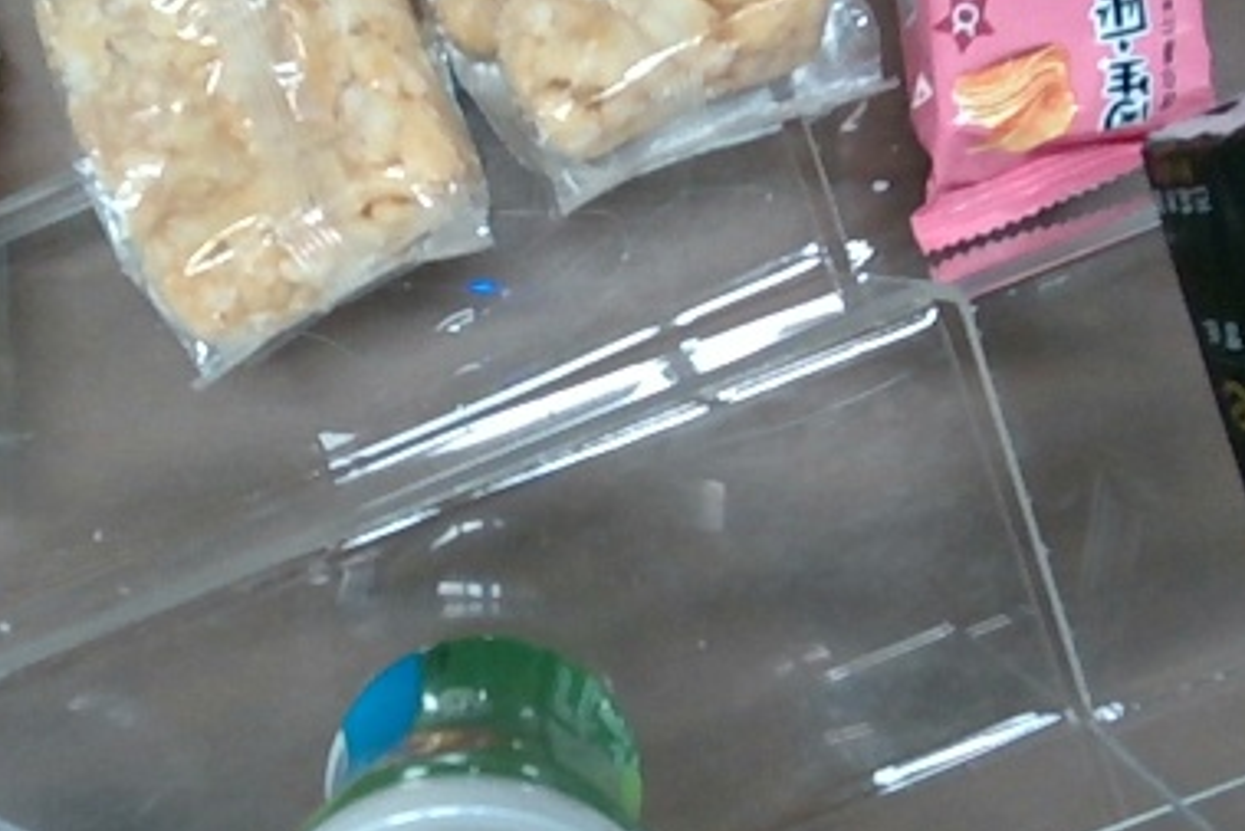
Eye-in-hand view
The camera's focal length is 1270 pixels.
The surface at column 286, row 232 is 4.8 cm above the tabletop.
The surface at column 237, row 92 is 3.8 cm above the tabletop.
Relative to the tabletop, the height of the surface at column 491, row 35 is 4.1 cm.
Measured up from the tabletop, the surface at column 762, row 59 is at 5.5 cm.
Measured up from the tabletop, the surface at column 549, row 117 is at 5.3 cm.
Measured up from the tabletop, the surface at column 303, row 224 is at 4.9 cm.
